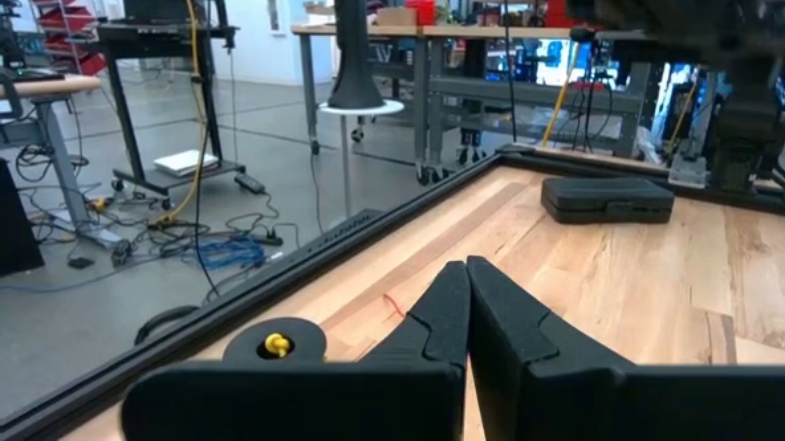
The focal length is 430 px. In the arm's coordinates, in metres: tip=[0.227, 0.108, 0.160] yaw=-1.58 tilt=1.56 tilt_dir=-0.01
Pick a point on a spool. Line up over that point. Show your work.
Spool: pixel (245, 350)
Going straight down, the gripper lands: below the picture
Gap right in the picture: about -0.130 m
Gap up in the picture: about 0.138 m
Picture right, in the arm's axes = (cos(yaw), sin(yaw)) = (cos(-1.58), sin(-1.58)) = (-0.009, -1.000)
Picture up, in the arm's axes = (-sin(yaw), cos(yaw)) = (1.000, -0.009)
Move = gap right * picture right + gap up * picture up = -0.130 * (-0.009, -1.000) + 0.138 * (1.000, -0.009) = (0.139, 0.129) m
New position = tip + move = (0.227, 0.108) + (0.139, 0.129) = (0.366, 0.237) m
Distance to move = sqrt(0.139^2 + 0.129^2) = 0.190 m
Already lined up (within 0.02 m)? 0.190 >= 0.02, so no
